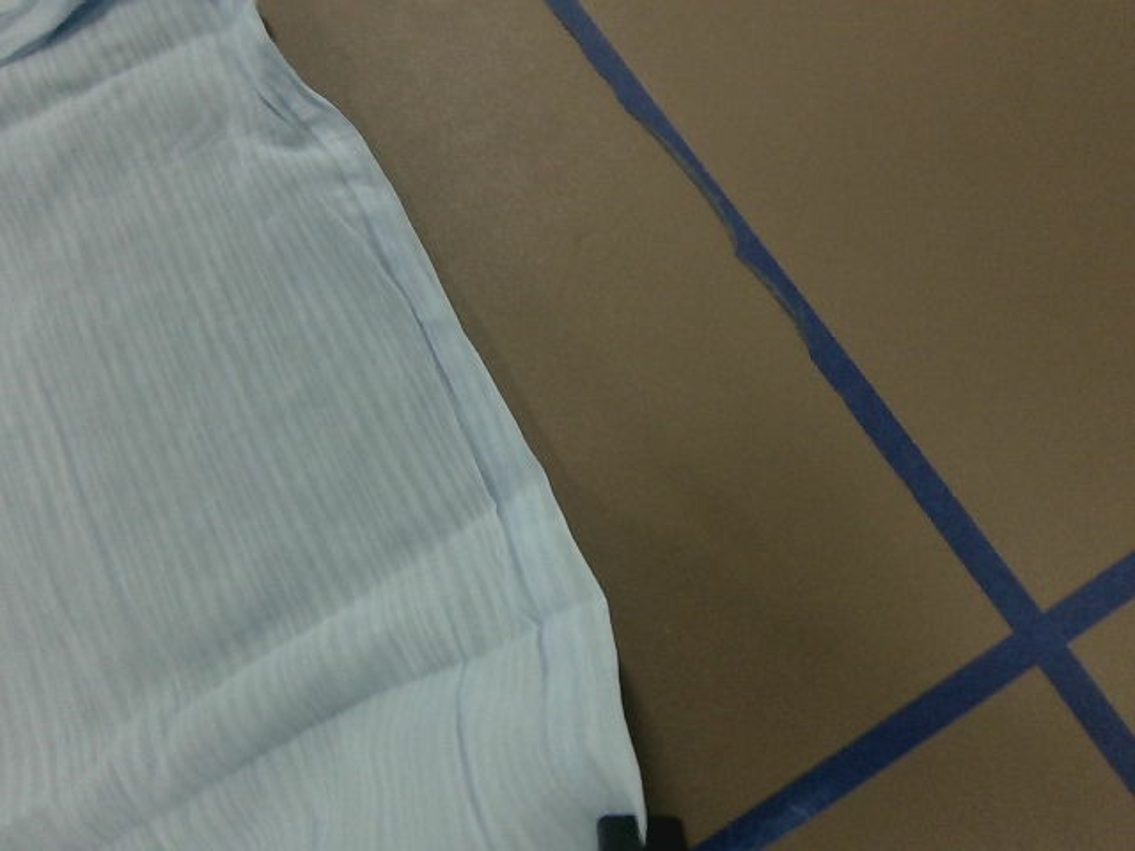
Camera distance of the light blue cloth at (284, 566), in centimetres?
24.5 cm
